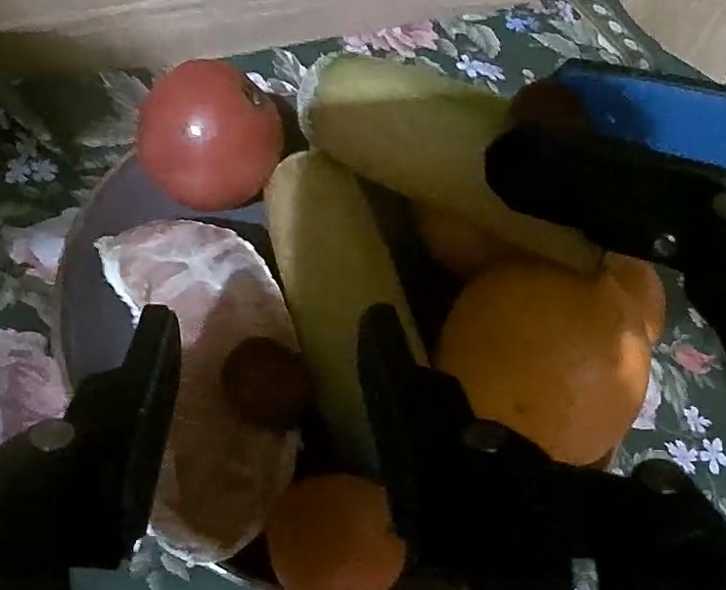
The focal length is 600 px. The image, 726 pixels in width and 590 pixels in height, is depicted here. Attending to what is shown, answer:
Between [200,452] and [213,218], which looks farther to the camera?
[213,218]

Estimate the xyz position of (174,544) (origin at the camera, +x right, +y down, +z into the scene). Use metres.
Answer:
(-0.040, 0.059, 0.126)

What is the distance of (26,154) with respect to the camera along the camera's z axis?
213 mm

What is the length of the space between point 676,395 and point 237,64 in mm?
250

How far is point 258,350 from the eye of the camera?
145 millimetres

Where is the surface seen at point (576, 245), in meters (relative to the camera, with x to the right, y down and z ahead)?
(0.053, -0.010, 0.143)

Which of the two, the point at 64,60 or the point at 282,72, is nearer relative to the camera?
the point at 64,60

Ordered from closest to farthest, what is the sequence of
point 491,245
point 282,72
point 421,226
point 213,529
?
1. point 213,529
2. point 491,245
3. point 421,226
4. point 282,72

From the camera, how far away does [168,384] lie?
0.110 meters

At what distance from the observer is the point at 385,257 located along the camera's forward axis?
7.14 inches

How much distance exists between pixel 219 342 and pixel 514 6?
32.2cm

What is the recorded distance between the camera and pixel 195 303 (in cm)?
16.3

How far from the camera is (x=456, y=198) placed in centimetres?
15.9

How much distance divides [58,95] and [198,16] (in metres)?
0.080

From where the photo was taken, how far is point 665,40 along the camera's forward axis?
0.382m

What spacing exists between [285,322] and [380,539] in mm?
69

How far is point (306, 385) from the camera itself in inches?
5.83
